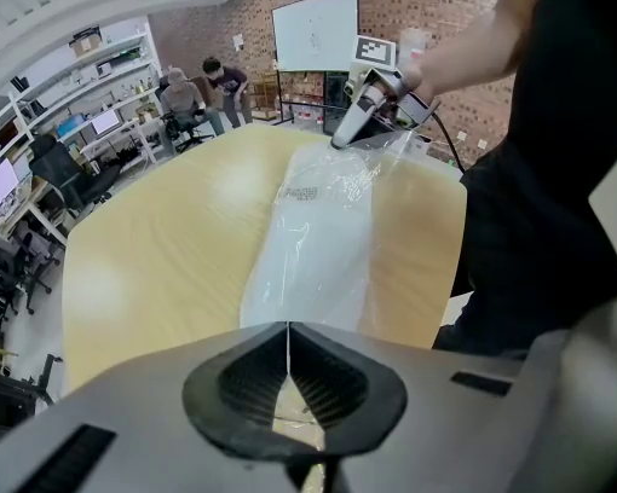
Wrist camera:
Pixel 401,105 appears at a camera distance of 22.1 cm.
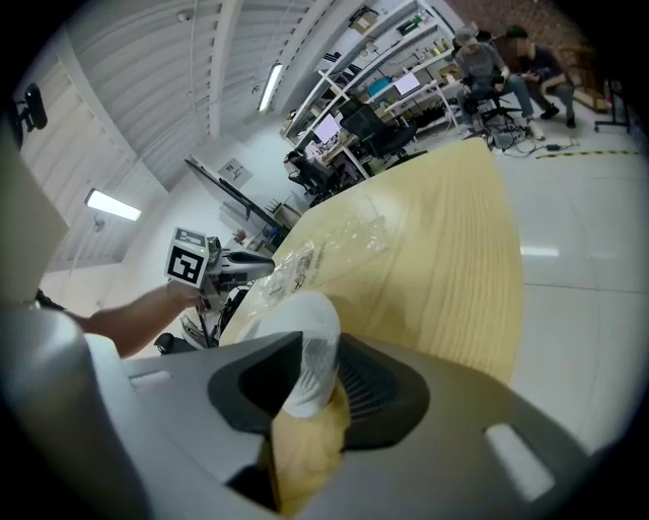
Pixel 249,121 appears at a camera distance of 272.1 cm.
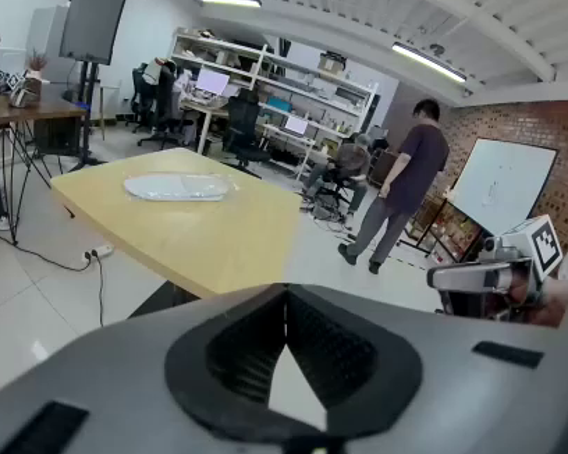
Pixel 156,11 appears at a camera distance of 194.9 cm.
